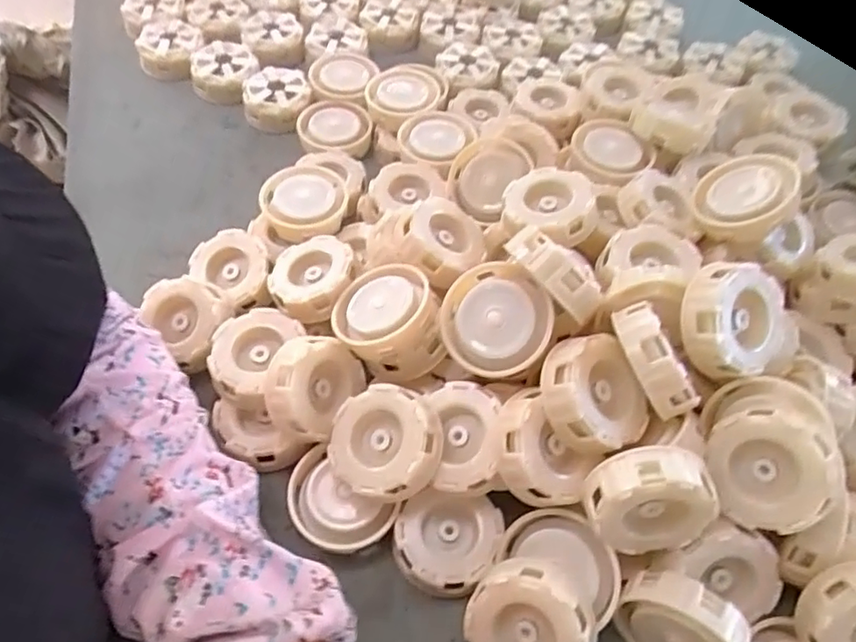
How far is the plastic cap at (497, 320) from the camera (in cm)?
33.7
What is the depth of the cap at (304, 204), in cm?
44.0
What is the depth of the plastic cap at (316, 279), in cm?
39.5
